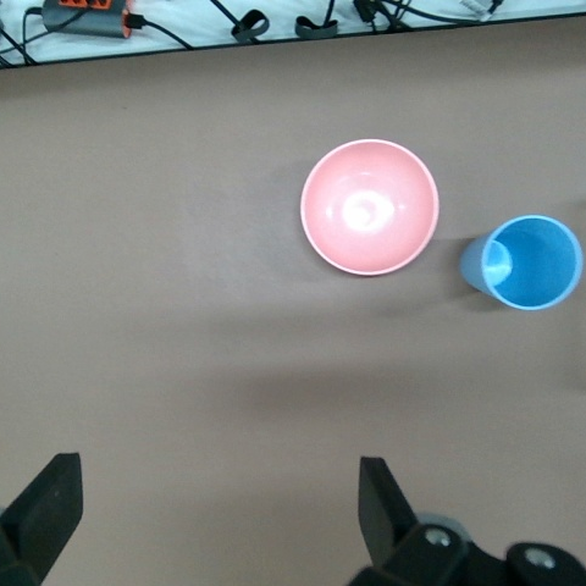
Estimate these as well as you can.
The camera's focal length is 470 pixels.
**how far do I still have to push forward to be even with the bowl at pixel (370, 204)
Answer in centimetres.**
35.9 centimetres

**left or right for the bowl at pixel (370, 204)**
Right

**Tool frame: the bowl at pixel (370, 204)'s up/down offset from the tool axis in centimetres?**
Up 11.6 centimetres

